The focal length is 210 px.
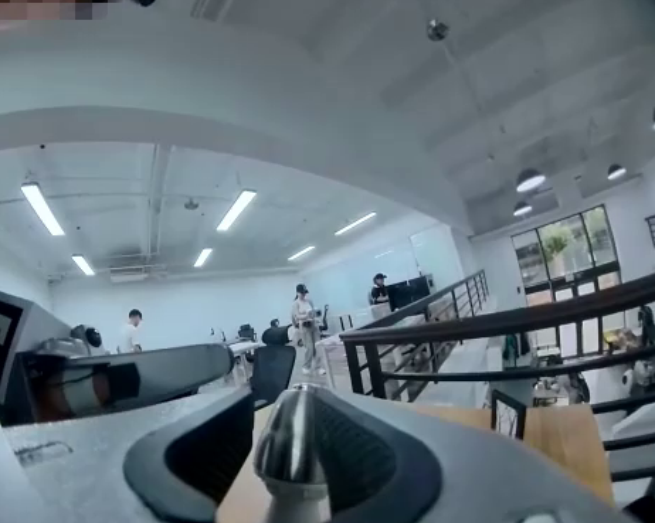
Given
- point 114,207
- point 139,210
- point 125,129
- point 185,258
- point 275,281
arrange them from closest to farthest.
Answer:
point 125,129, point 114,207, point 139,210, point 185,258, point 275,281

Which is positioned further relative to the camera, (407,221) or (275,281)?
(275,281)

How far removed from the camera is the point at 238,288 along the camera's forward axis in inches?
234.01

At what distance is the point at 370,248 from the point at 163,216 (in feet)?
16.623

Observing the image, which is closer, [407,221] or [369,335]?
[369,335]

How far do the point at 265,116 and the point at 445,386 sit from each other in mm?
2676

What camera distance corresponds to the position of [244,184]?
3.584 m

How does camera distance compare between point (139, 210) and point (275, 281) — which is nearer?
point (139, 210)

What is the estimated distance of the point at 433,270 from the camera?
503.6cm

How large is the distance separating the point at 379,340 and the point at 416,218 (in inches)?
196.17

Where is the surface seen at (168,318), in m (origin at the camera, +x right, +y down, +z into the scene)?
(-4.073, 1.431, 4.407)

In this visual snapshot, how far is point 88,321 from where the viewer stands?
303.2 centimetres

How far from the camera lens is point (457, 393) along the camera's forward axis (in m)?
1.756

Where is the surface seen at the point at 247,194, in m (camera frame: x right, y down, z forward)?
(-1.030, -0.904, 2.646)

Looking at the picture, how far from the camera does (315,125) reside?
56.38 inches

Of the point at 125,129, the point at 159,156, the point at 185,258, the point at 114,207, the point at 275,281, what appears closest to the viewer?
the point at 125,129

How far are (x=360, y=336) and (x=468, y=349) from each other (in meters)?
2.526

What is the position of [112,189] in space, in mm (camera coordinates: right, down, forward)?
(-2985, -1148, 2064)

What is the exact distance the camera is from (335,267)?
640.8 cm

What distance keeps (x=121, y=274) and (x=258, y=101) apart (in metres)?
5.328

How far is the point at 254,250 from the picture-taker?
5946 mm

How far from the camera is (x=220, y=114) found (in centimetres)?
87.5

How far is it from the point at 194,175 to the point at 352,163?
2624mm
